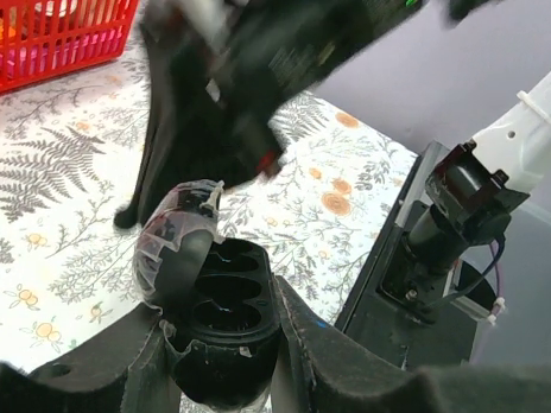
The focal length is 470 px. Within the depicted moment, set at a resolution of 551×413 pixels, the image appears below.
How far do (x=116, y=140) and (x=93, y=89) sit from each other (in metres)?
0.103

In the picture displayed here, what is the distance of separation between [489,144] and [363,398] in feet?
1.554

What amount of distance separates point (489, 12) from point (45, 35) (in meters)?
0.584

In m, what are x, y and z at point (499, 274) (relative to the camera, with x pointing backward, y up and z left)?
(-0.611, -0.087, -0.282)

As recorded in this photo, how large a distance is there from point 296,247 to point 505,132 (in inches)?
9.05

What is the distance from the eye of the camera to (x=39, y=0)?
468 millimetres

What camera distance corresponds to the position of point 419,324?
1.648ft

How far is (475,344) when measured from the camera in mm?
514

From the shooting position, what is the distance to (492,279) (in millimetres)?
606

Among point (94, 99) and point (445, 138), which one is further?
point (445, 138)

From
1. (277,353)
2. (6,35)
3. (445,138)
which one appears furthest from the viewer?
(445,138)

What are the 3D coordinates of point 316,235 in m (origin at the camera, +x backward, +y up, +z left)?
(-0.543, -0.034, -0.046)

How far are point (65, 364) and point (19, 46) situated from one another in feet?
1.710

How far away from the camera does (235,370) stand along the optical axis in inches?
3.63

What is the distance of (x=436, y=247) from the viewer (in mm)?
537

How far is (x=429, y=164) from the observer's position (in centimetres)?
75.5

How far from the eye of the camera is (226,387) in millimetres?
94

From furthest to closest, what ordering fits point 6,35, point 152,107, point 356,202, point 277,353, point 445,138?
point 445,138
point 356,202
point 6,35
point 152,107
point 277,353

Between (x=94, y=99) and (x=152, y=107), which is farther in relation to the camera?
(x=94, y=99)

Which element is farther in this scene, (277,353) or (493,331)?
(493,331)

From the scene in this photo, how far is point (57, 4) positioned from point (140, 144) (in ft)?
0.566

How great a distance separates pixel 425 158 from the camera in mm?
767

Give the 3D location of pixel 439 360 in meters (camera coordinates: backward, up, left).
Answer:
(-0.477, -0.155, -0.165)
